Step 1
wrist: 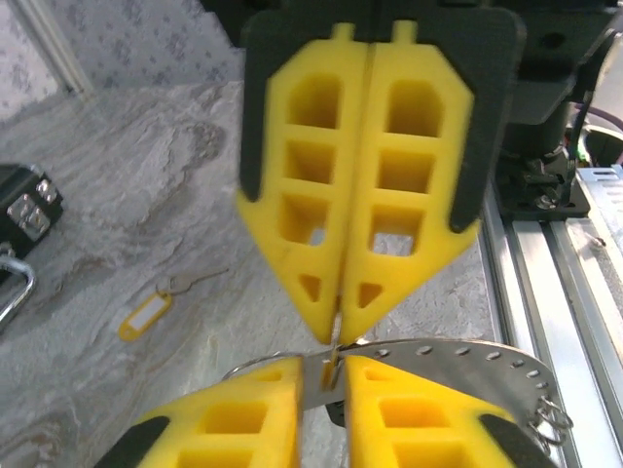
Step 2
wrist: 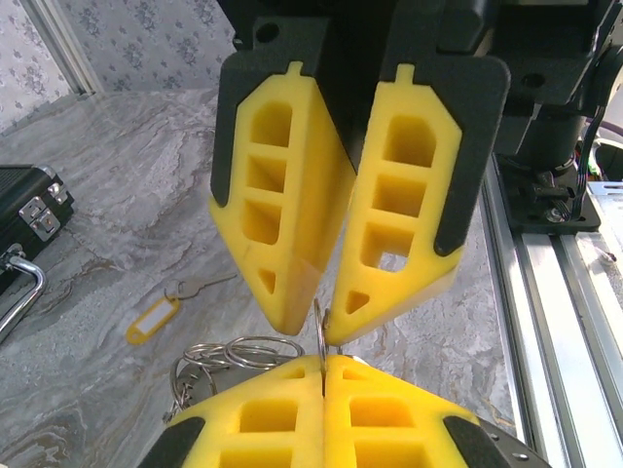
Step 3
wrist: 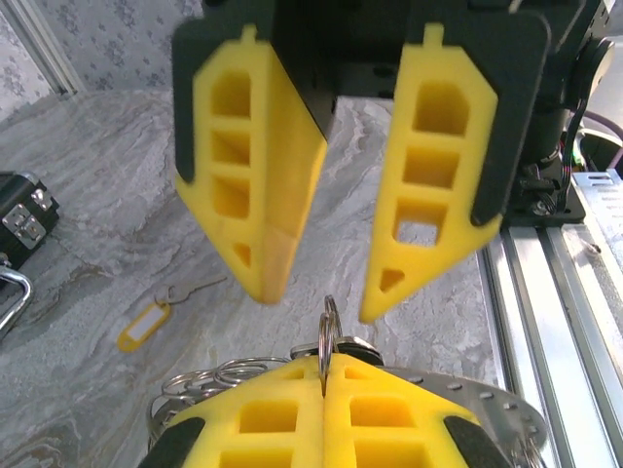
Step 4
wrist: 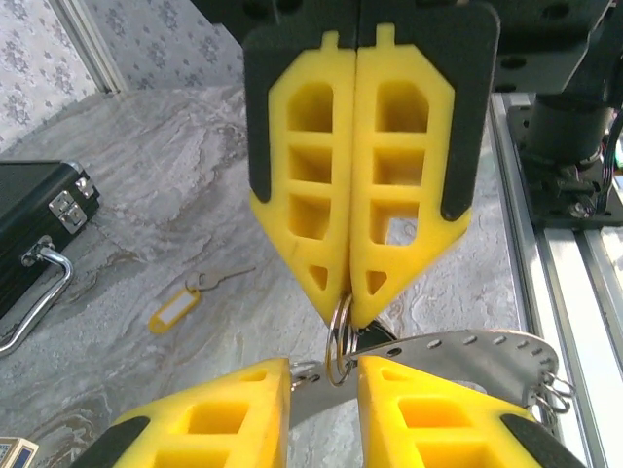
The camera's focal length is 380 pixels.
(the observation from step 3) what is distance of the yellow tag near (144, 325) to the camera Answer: The camera is 0.308 m from the yellow tag near (144, 325).
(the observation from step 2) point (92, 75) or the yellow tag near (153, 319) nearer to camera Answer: the yellow tag near (153, 319)
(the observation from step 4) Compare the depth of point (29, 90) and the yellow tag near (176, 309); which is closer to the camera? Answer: That would be the yellow tag near (176, 309).
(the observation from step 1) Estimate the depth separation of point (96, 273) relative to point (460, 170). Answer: The gap is 0.279 m.
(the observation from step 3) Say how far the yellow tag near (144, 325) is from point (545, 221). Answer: Roughly 0.345 m.
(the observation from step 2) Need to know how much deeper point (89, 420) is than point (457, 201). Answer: 0.178 m behind.
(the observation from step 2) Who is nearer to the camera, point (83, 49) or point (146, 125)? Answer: It looks like point (146, 125) is nearer.
